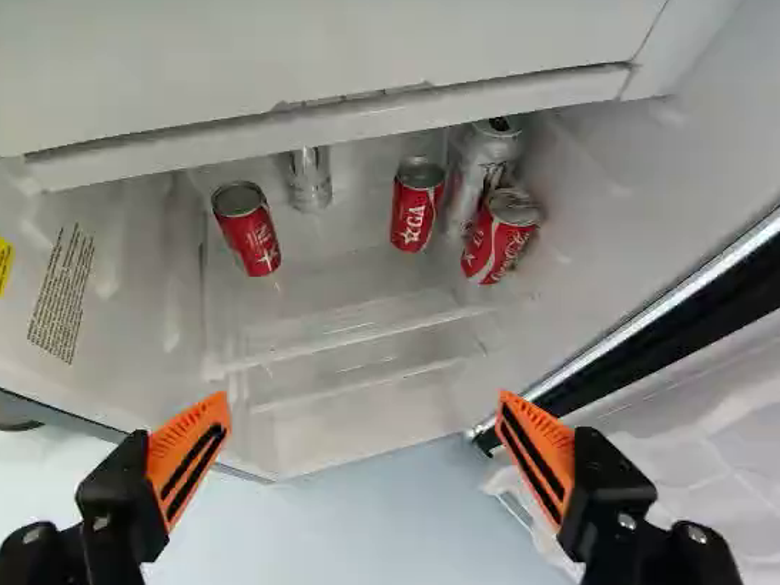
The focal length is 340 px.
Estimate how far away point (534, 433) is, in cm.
14.3
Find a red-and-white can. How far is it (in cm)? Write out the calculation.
Pixel: (240, 203)
Opposite edges: (232, 182), (263, 274)
Apparent size = sqrt((263 - 232)^2 + (274 - 182)^2) = 97 px
Real size: about 10.7 cm
Distance from the camera = focal length * real size / apparent size = 340 * 10.7 / 97 = 37.5 cm
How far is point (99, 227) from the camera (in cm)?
23.7
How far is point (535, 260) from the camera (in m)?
0.392
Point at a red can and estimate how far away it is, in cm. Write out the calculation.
Pixel: (421, 176)
Opposite edges: (402, 250), (425, 158)
Apparent size = sqrt((425 - 402)^2 + (250 - 158)^2) = 95 px
Real size: about 10.9 cm
Distance from the camera = focal length * real size / apparent size = 340 * 10.9 / 95 = 39.0 cm
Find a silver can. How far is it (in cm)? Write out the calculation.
Pixel: (307, 167)
Opposite edges: (289, 181), (330, 177)
Apparent size = sqrt((330 - 289)^2 + (181 - 177)^2) = 41 px
Real size: about 5.4 cm
Distance from the camera = focal length * real size / apparent size = 340 * 5.4 / 41 = 44.8 cm
